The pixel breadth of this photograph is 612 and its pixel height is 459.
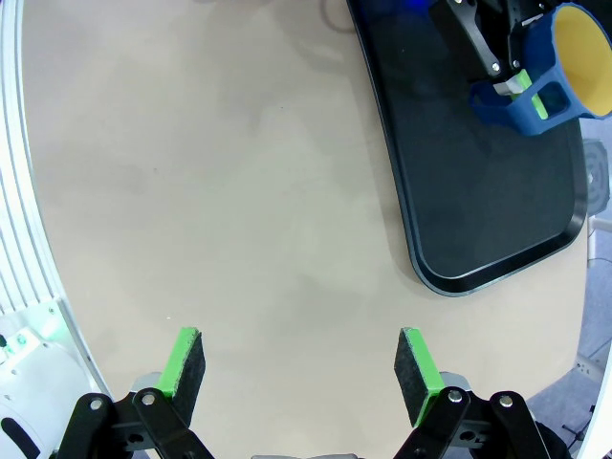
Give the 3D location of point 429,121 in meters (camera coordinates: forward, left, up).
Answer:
(0.285, -0.110, 0.103)

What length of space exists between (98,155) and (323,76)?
0.666ft

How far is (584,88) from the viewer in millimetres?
170

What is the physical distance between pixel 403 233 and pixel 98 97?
29.7 cm

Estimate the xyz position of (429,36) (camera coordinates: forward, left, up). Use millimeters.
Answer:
(271, -115, 187)

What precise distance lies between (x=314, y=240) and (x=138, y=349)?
19.4 centimetres

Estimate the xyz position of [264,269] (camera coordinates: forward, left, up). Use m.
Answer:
(0.290, 0.036, -0.027)

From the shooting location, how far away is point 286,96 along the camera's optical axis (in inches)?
10.52

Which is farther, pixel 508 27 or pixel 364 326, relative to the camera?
pixel 364 326

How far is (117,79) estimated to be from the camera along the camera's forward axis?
0.790 ft

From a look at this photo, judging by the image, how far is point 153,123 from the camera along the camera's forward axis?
0.254 m

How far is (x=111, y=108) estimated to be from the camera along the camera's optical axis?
24.5 centimetres

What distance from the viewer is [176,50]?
245 mm

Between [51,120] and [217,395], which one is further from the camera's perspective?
[217,395]

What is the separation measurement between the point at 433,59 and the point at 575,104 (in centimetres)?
15.9

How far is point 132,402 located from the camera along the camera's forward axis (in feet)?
0.264

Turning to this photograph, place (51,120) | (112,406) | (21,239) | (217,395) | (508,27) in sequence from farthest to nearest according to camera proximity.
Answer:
1. (21,239)
2. (217,395)
3. (51,120)
4. (508,27)
5. (112,406)

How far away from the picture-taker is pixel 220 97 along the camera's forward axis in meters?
0.259

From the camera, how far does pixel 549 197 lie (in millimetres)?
323

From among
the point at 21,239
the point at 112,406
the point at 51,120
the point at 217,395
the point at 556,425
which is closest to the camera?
the point at 112,406

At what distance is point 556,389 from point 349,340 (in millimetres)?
2127

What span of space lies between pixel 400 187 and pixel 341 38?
0.141 meters
